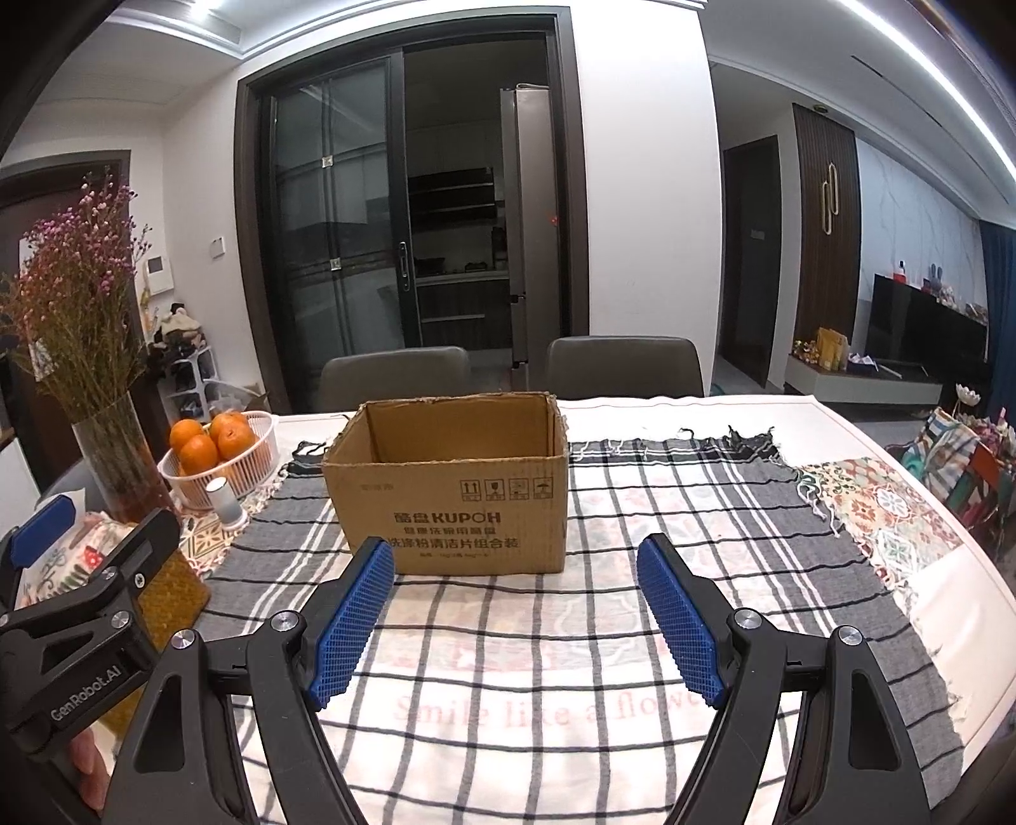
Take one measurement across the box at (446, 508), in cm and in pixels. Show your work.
Physical span ≈ 20.8 cm
Opposite edges: (444, 396), (448, 575)
Apparent span = sqrt((448 - 444)^2 + (575 - 396)^2) = 179 px
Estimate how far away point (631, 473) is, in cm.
56.2
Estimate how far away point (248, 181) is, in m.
1.21
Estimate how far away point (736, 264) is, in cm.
287.6
